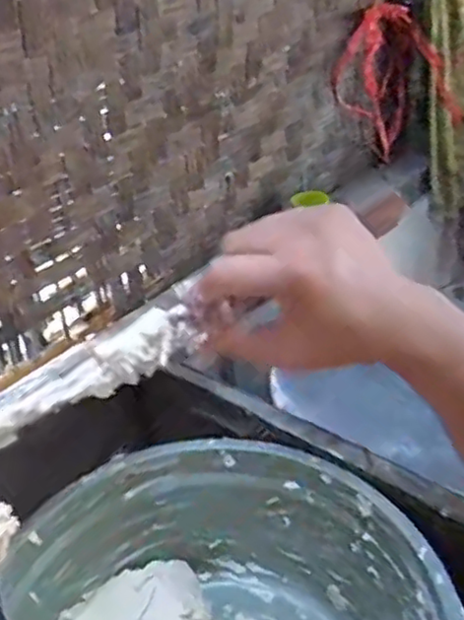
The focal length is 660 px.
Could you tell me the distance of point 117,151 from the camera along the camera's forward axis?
1.027 meters

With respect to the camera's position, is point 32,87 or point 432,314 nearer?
point 432,314

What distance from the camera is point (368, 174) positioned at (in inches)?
59.26

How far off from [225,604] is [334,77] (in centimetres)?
104.0

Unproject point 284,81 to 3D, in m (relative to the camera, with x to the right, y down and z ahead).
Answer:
(0.100, -0.441, 1.248)

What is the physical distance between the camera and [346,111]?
4.673 feet

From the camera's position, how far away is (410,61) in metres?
1.444

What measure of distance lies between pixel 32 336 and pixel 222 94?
21.10 inches

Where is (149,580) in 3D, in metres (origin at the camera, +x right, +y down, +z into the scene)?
(-0.090, 0.287, 0.730)

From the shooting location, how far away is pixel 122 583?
73.4 centimetres

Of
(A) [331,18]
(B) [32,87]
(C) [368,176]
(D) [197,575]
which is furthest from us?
(C) [368,176]

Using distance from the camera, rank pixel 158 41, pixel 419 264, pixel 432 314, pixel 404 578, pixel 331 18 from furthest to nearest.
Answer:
pixel 419 264 → pixel 331 18 → pixel 158 41 → pixel 404 578 → pixel 432 314

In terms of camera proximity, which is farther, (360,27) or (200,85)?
(360,27)

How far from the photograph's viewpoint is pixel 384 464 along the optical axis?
2.210ft

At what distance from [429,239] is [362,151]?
29.3cm

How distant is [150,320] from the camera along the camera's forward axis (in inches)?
13.86

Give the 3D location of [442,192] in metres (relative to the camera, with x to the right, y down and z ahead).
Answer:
(0.500, -0.283, 1.597)

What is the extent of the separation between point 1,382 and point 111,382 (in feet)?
2.349

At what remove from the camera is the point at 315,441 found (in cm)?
70.7

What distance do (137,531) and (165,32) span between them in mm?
733

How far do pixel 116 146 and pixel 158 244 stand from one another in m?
0.207

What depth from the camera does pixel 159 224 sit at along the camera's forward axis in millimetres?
1146
